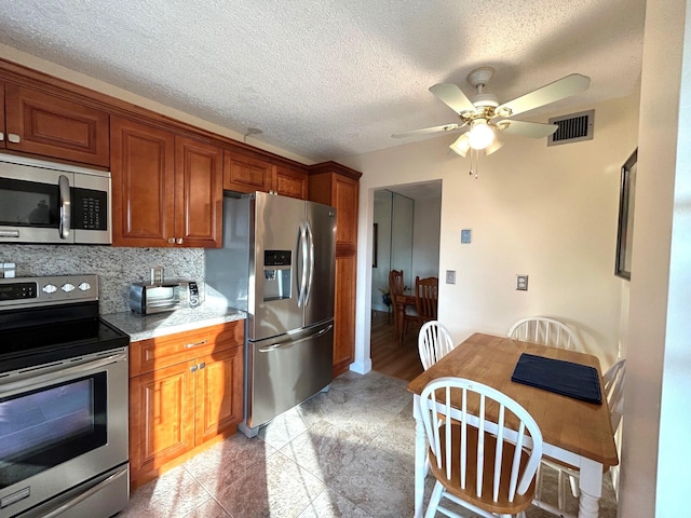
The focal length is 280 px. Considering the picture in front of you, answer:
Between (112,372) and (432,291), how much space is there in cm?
338

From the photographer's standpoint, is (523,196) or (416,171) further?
(416,171)

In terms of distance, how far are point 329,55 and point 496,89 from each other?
1136 mm

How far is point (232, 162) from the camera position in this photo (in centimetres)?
229

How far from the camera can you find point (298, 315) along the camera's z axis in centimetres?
238

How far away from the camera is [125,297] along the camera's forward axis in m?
2.02

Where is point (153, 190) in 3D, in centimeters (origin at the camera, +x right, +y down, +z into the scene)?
(-128, -46, 187)

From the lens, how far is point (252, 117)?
2.32m

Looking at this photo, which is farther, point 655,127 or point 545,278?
point 545,278

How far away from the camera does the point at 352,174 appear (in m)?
3.09

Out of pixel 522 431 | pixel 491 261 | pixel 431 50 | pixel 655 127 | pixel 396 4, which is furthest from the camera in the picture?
pixel 491 261

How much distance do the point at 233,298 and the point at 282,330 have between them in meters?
0.46

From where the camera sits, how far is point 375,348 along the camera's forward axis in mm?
4012

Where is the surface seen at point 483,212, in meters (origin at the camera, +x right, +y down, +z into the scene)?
(1.21, -0.41, 2.45)

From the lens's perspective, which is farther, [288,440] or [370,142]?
[370,142]

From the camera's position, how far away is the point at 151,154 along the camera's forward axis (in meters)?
1.84

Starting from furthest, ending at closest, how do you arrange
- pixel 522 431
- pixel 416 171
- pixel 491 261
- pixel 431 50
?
pixel 416 171 → pixel 491 261 → pixel 431 50 → pixel 522 431

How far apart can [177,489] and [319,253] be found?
6.03ft

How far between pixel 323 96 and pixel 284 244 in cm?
112

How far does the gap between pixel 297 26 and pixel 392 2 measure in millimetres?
460

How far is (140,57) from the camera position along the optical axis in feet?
5.21

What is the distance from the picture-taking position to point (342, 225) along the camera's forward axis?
3021 mm

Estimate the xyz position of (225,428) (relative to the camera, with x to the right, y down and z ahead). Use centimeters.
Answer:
(-87, 124, 202)
